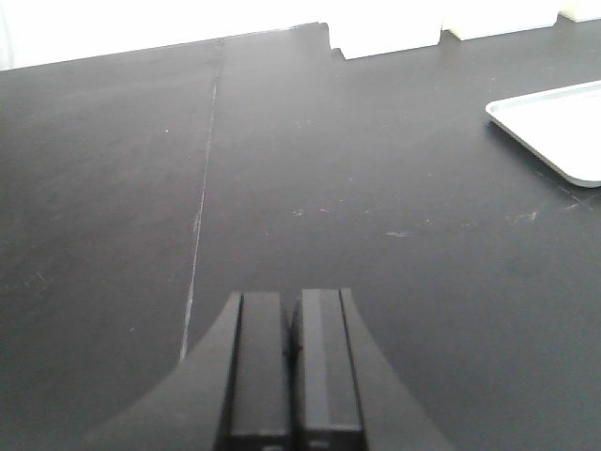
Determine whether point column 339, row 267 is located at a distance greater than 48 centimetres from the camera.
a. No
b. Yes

a.

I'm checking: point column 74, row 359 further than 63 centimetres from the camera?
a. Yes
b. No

b.

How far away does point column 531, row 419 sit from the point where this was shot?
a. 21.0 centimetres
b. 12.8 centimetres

a.

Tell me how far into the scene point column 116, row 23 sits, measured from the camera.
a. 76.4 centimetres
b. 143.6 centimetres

a.

